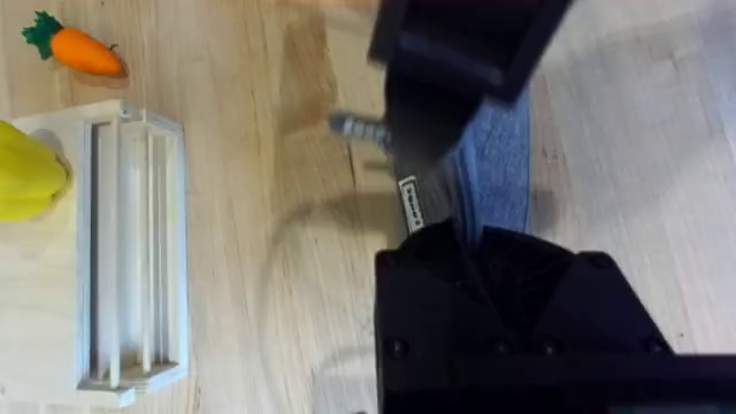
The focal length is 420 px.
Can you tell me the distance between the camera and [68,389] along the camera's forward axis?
0.840 ft

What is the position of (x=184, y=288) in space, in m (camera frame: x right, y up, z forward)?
(-0.133, -0.057, 0.309)

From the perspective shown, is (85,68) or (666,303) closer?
(666,303)

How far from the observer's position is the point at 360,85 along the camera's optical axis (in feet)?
0.977

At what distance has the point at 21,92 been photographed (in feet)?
1.163

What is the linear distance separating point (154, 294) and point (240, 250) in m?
0.067

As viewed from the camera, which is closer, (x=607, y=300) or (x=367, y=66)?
(x=607, y=300)

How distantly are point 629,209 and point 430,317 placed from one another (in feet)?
0.650

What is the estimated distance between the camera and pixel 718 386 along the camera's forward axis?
0.293 ft

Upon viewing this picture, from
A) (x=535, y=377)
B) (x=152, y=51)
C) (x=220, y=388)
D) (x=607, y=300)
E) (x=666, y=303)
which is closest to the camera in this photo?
(x=535, y=377)

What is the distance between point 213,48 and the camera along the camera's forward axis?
0.322 metres

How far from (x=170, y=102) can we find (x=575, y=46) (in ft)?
0.965

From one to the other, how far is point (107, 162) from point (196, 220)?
0.227 feet

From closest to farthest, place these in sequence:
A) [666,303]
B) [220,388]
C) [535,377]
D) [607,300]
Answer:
1. [535,377]
2. [607,300]
3. [666,303]
4. [220,388]

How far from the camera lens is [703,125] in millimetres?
257

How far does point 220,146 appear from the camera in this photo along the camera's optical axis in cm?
31.5

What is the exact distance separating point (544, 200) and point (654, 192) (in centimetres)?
6.5

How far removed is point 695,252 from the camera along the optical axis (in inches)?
9.92

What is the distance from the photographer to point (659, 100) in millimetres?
262

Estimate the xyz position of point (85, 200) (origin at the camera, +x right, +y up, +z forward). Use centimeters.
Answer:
(-17.9, 0.7, 26.8)

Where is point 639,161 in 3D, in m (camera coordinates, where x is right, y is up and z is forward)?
(0.172, 0.031, 0.262)

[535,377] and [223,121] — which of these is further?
[223,121]

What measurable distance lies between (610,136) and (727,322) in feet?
0.421
